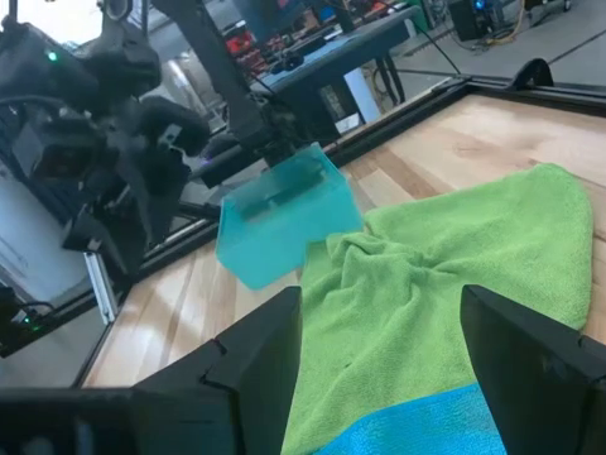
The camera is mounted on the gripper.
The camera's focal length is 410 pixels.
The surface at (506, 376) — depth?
7.9 centimeters
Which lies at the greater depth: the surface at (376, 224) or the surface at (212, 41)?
The surface at (212, 41)
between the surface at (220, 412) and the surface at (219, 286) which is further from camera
The surface at (219, 286)
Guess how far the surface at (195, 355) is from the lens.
6.9 centimeters
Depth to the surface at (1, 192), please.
379.8 centimeters
